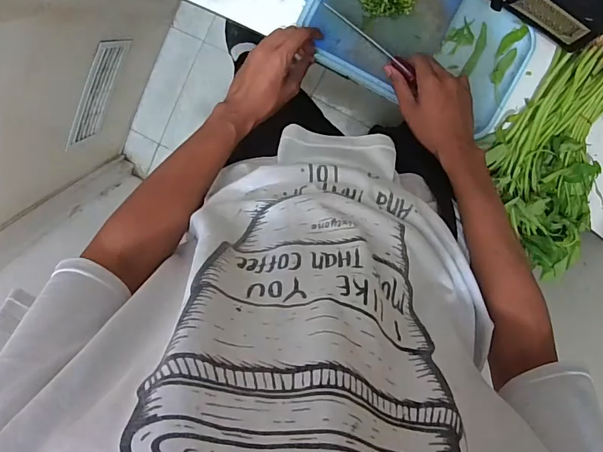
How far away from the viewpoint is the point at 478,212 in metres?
0.474

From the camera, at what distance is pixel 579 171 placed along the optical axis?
1.926 ft

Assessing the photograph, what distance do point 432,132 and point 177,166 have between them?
11.58 inches

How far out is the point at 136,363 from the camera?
258 millimetres

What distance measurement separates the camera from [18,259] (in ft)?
3.189

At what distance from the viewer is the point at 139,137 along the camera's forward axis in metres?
1.546

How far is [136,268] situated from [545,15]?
56.5cm

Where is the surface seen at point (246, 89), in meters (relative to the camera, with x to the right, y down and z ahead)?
(-0.064, -0.162, 0.530)

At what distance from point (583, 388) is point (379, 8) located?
0.497 metres

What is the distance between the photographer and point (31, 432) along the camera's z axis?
190 mm

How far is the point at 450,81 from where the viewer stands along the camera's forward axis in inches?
20.39

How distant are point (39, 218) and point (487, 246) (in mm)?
1107

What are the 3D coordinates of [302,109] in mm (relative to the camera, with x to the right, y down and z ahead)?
(3, -219, 849)

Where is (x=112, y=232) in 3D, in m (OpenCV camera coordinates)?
(-0.168, 0.007, 0.388)

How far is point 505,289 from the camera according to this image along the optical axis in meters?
0.421

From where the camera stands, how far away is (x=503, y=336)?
0.411m

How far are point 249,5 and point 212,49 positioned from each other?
85.6cm
